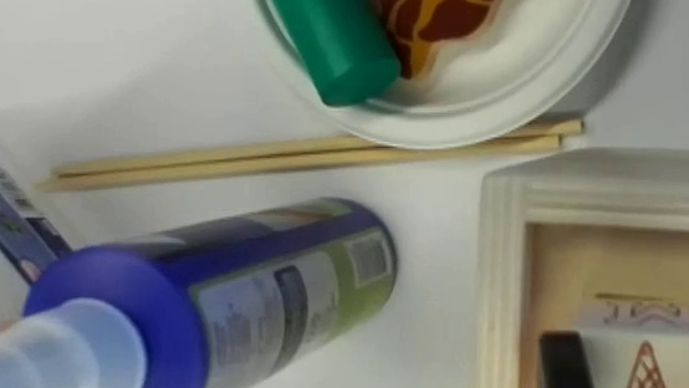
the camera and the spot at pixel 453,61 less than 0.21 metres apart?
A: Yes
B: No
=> B
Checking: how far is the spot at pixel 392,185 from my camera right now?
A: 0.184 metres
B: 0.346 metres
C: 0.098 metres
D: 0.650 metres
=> B
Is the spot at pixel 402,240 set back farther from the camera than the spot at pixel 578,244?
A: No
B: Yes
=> B
